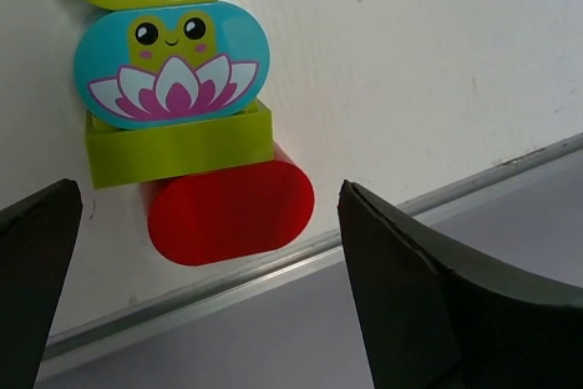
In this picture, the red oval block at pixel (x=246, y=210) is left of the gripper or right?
Right

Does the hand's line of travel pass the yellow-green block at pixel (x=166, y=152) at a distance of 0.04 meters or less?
Yep

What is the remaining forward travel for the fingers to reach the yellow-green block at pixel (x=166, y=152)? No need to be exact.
2 centimeters

